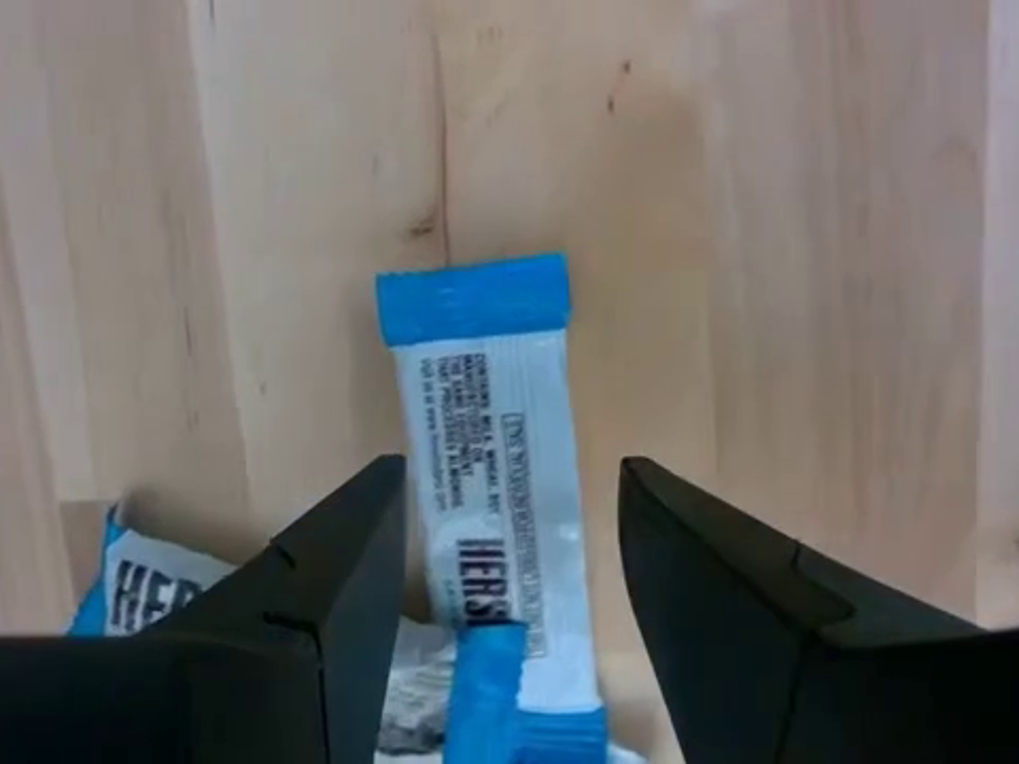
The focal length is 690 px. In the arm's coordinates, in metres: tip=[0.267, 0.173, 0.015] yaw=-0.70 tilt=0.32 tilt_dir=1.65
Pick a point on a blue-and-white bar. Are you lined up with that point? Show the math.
Blue-and-white bar: at (489, 478)
Going straight down, the gripper lands at: (539, 476)
Gap right in the image ≈ -0.009 m
Gap up in the image ≈ -0.001 m
Image right, in the arm's axes = (cos(yaw), sin(yaw)) = (cos(-0.70), sin(-0.70)) = (0.765, -0.644)
Image up, in the arm's axes = (-sin(yaw), cos(yaw)) = (0.644, 0.765)
Move = gap right · image right + gap up · image up = -0.009 · (0.765, -0.644) + (-0.001) · (0.644, 0.765) = (-0.008, 0.005) m
Goal = tip + move = (0.267, 0.173) + (-0.008, 0.005) = (0.259, 0.178) m
Distance to move = √((-0.008)² + 0.005²) = 0.009 m
Lined up (within 0.02 m)? 0.009 < 0.02, so yes
